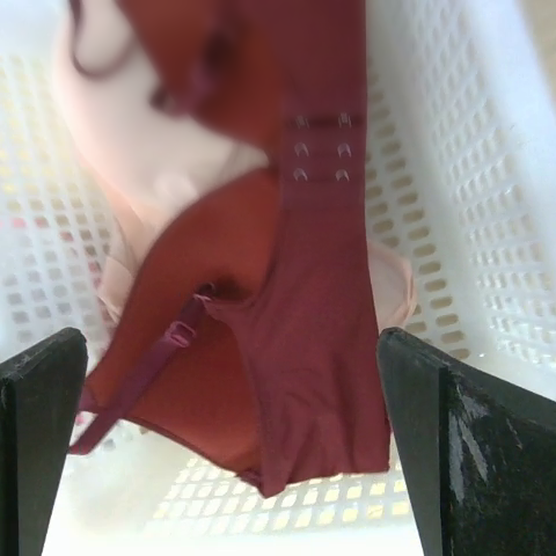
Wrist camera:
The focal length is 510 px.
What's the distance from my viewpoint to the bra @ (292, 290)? It's about 22.7 cm away.
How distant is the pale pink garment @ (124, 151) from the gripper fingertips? Close to 18.6 cm.
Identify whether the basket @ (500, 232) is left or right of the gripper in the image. It's right for the basket @ (500, 232).
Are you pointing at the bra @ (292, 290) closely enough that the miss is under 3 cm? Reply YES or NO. NO.
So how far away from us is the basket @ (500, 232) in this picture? It's about 18.8 cm away.
